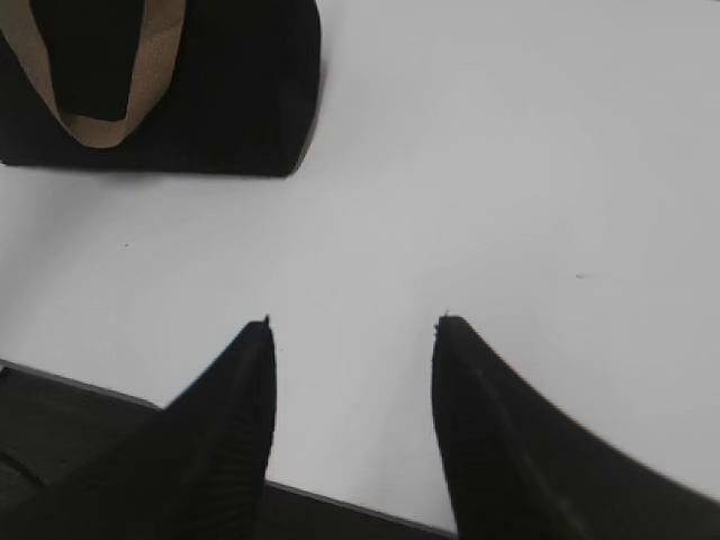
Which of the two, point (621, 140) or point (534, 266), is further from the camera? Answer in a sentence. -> Point (621, 140), it's more distant.
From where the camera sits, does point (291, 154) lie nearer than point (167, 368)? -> no
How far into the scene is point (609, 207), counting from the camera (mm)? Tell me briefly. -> Close to 401 mm.
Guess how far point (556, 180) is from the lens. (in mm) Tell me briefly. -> Around 417 mm.
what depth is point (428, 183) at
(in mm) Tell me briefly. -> 420 mm, roughly.
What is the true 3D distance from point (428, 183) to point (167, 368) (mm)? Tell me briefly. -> roughly 225 mm
